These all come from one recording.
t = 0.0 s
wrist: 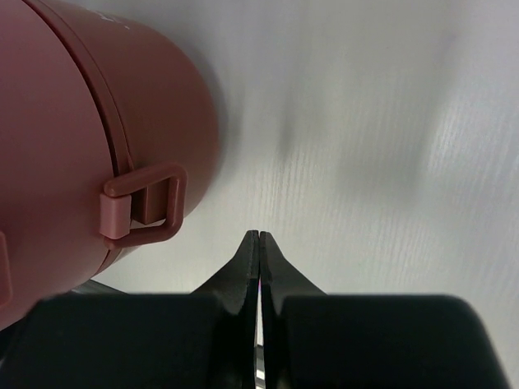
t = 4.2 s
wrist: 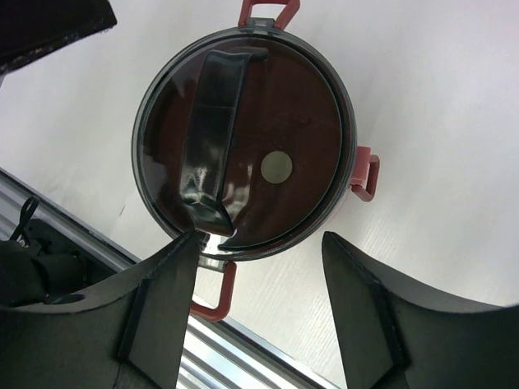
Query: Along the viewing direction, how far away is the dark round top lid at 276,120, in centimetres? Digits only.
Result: 20.2
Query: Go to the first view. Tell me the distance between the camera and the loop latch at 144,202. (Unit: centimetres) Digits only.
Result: 13.0
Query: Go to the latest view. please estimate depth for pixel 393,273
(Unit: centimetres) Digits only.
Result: 9.4
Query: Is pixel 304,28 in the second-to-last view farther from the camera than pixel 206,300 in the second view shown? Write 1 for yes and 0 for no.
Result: 0
